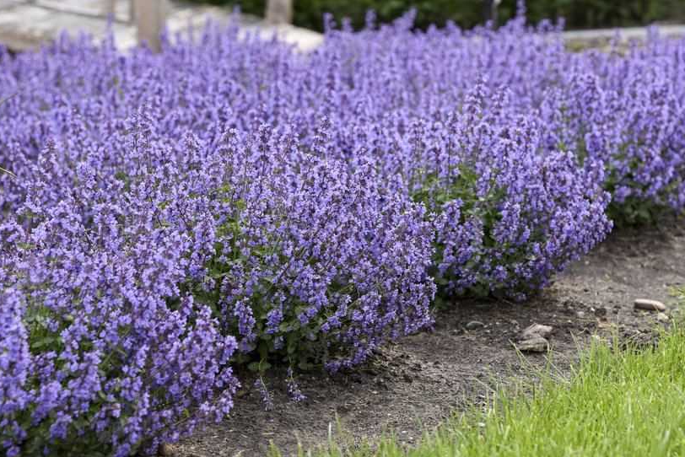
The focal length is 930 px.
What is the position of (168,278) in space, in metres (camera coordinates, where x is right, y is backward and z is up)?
(-0.50, -2.68, -0.14)

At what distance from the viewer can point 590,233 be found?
12.7 feet

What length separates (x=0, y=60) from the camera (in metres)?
6.82

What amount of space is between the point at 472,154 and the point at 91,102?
79.6 inches

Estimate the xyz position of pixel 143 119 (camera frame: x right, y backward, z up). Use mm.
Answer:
(-815, -3846, 449)

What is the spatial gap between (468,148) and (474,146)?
0.13 metres

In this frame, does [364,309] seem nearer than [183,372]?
No

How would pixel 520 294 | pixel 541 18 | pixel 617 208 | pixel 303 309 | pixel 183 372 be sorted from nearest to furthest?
pixel 183 372 < pixel 303 309 < pixel 520 294 < pixel 617 208 < pixel 541 18

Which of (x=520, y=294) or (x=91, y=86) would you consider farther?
(x=91, y=86)

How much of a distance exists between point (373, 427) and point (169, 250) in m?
0.93

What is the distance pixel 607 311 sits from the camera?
4.01 meters

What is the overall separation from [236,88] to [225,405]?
2.58 meters

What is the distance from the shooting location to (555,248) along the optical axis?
12.4 ft

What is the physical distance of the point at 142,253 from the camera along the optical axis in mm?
2738

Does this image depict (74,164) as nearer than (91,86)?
Yes

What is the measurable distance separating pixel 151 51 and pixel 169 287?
3.77 meters

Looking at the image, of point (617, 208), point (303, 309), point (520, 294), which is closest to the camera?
point (303, 309)

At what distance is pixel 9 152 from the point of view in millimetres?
4534

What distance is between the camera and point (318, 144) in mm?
3536

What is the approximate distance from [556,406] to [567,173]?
4.45 ft

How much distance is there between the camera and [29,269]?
2695 millimetres

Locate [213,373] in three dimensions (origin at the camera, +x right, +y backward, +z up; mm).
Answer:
(-373, -2718, -420)

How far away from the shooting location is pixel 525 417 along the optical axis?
276 centimetres
